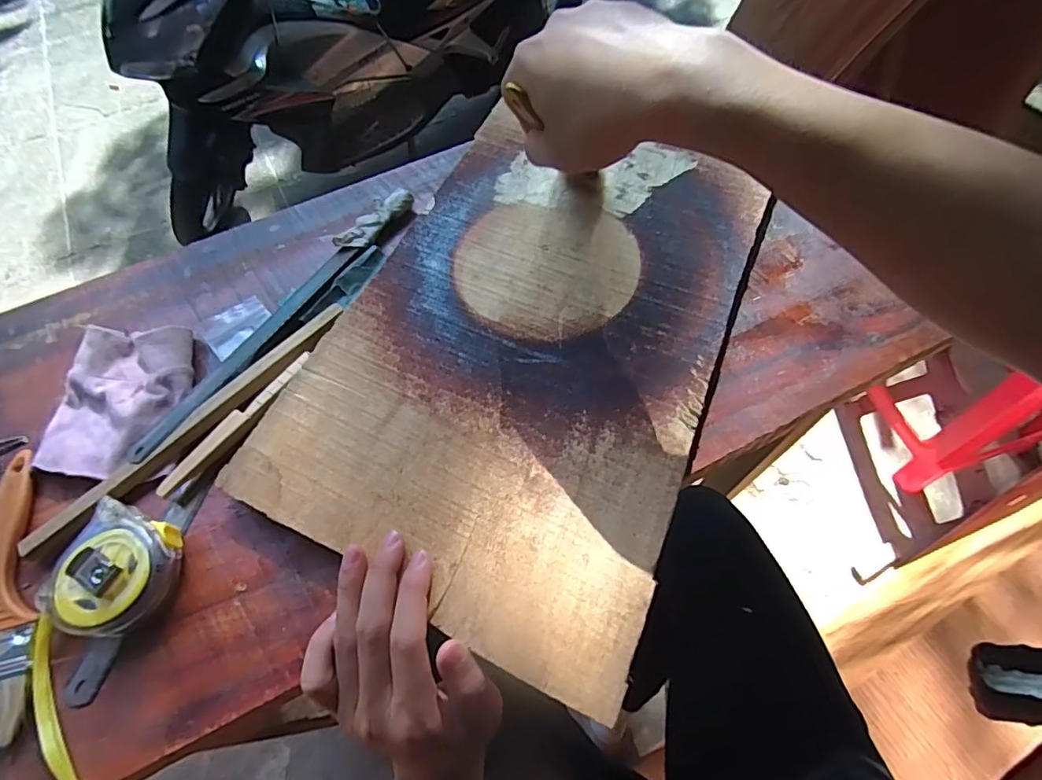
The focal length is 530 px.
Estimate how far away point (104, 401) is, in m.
0.382
